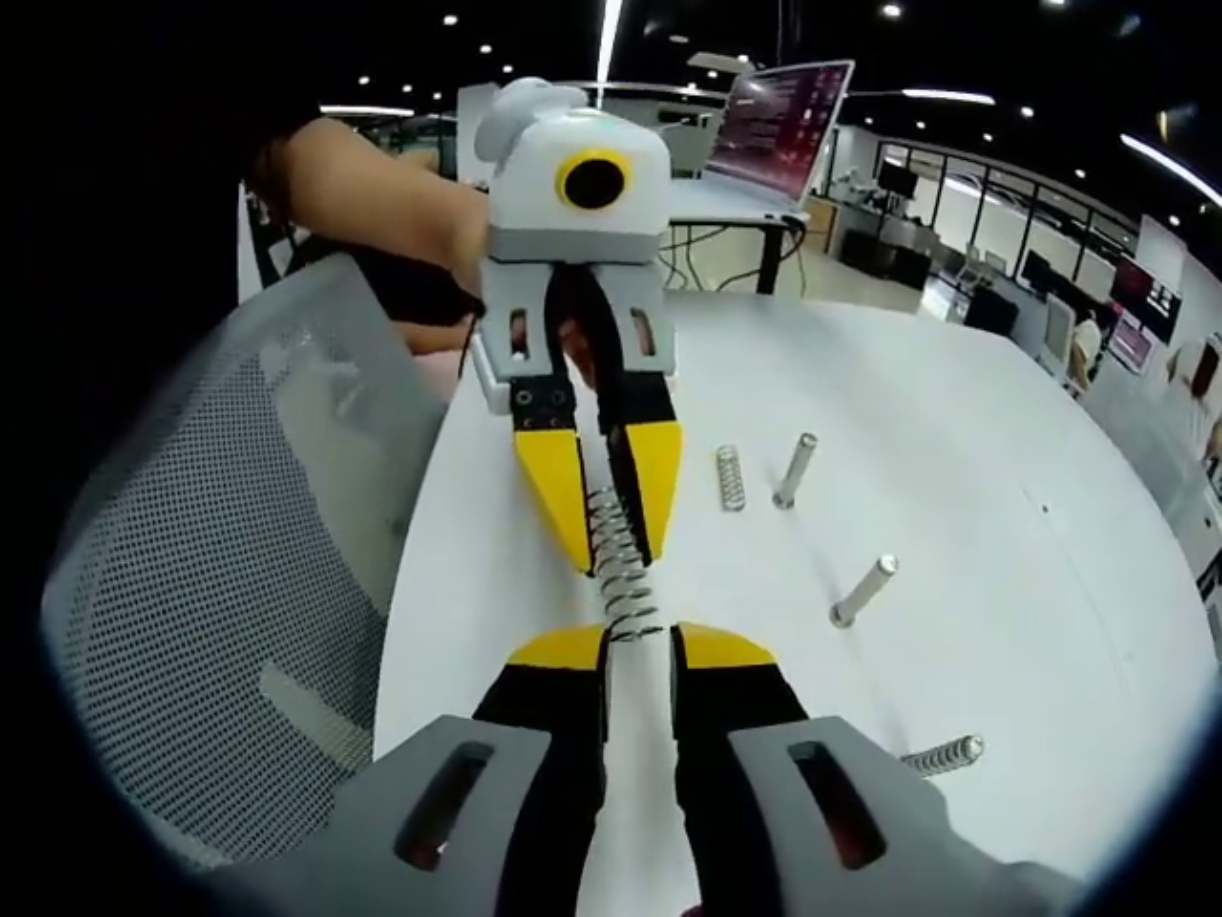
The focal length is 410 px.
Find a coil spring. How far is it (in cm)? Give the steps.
Location: (621, 574)
Edges: (595, 570), (643, 557)
Size in the image = sqrt((643 - 595)^2 + (570 - 557)^2) = 50 px
Physical size ≈ 1.6 cm
Depth = focal length * physical size / size in the image = 410 * 1.6 / 50 = 13.1 cm
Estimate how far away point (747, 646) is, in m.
0.088
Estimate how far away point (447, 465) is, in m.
0.283
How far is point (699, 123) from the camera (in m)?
4.070
